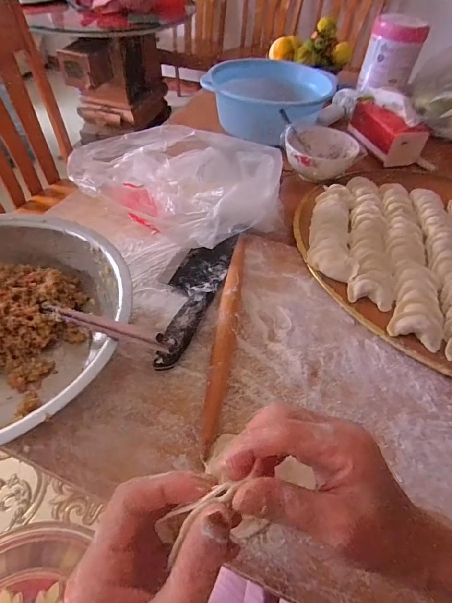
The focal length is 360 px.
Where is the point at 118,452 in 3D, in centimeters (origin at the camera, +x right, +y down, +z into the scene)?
(-9.9, 13.9, 33.0)

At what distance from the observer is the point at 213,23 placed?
7.028 ft

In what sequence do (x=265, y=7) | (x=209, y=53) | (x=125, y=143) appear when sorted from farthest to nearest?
1. (x=209, y=53)
2. (x=265, y=7)
3. (x=125, y=143)

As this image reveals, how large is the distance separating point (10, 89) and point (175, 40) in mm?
1630

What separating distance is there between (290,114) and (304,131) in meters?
0.042

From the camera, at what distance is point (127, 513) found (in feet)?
0.616

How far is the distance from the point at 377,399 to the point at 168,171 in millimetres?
419

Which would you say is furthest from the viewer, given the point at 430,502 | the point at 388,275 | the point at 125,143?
the point at 125,143

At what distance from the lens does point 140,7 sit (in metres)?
1.543

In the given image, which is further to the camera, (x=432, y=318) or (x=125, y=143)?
(x=125, y=143)

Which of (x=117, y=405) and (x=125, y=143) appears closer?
(x=117, y=405)

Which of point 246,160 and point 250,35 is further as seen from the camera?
point 250,35

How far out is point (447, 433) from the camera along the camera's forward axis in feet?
1.176

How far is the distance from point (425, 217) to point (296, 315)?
1.022 feet

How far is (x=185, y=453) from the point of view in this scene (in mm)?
331

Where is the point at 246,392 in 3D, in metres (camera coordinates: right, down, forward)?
(0.022, 0.096, 0.377)

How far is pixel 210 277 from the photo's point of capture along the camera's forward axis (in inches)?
18.48

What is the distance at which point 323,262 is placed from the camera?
49.0cm

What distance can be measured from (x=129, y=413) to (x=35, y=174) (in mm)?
1064

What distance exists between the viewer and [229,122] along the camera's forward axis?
0.800 metres

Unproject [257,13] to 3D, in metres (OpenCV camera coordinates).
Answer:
(0.176, -1.613, 2.003)

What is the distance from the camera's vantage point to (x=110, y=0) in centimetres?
149.4

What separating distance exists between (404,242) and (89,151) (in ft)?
1.578
